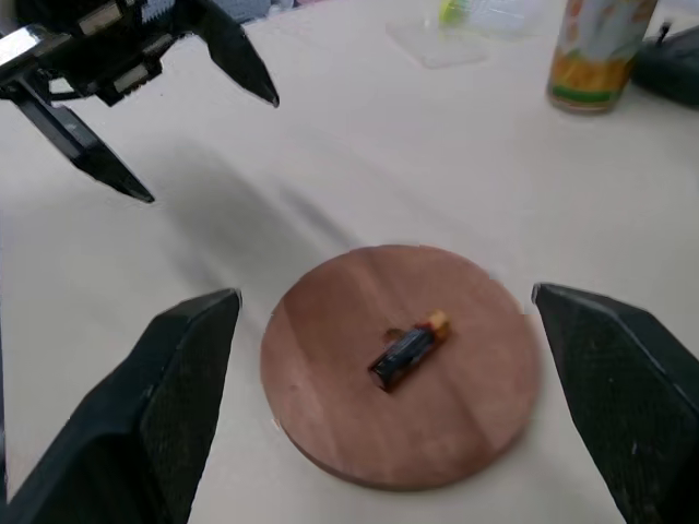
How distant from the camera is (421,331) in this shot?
22.3cm

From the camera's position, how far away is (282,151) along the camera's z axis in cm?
38.4

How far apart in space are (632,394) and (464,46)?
512mm

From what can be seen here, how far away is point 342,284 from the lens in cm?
26.0

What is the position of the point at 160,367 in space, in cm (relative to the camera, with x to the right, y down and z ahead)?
(-2.7, 1.6, 6.3)

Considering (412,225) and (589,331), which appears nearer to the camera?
(589,331)

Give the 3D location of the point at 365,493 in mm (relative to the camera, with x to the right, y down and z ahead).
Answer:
(10, 104, 191)

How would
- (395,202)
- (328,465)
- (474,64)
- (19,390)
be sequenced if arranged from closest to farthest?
(328,465) → (19,390) → (395,202) → (474,64)

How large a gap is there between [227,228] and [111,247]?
8.6 cm

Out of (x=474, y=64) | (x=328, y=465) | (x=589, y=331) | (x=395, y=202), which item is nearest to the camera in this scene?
(x=589, y=331)

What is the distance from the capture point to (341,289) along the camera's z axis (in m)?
0.257

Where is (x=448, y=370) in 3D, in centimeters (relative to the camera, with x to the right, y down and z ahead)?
(5.2, 5.5, 21.6)

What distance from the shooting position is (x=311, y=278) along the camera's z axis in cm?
26.5

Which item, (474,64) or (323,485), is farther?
(474,64)

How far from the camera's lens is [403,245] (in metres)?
0.277

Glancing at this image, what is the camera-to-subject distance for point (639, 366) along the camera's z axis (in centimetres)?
6.6

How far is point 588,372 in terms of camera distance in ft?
0.261

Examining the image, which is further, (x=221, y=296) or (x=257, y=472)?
(x=257, y=472)

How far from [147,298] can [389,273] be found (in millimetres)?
157

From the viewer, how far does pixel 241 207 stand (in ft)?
1.099

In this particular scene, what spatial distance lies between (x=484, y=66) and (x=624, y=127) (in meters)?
0.158

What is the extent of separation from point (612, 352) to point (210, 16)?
0.218 metres

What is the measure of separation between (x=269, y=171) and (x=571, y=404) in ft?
1.040
